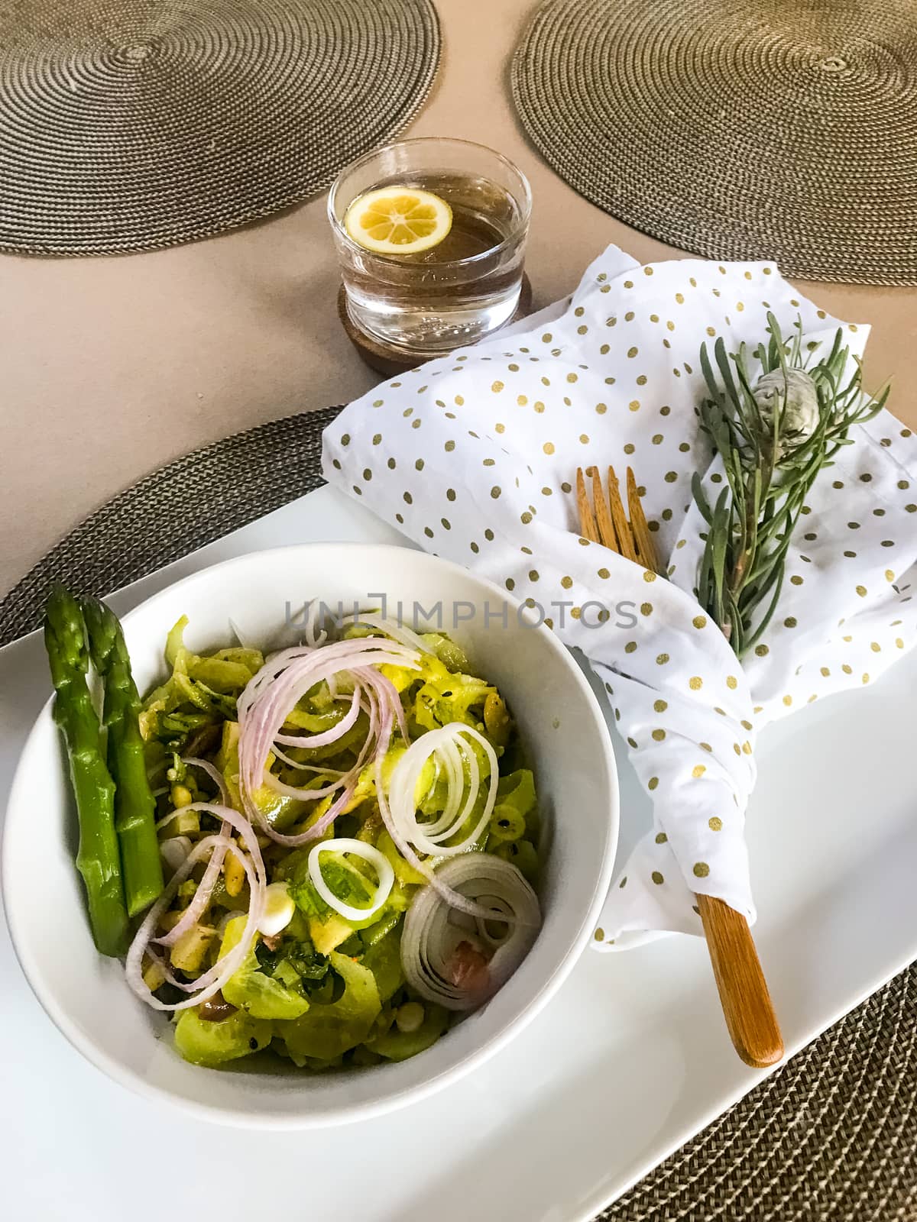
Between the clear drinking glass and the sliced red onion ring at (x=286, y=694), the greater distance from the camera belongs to the clear drinking glass.
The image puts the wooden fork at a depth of 33.7 cm.
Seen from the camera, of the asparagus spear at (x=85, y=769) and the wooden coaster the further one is the wooden coaster.
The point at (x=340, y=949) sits 33.7 cm from the camera.
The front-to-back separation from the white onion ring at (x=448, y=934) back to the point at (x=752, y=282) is 11.6 cm.
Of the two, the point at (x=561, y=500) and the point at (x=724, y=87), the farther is the point at (x=724, y=87).
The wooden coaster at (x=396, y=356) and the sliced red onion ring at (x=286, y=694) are 18.0 cm apart.
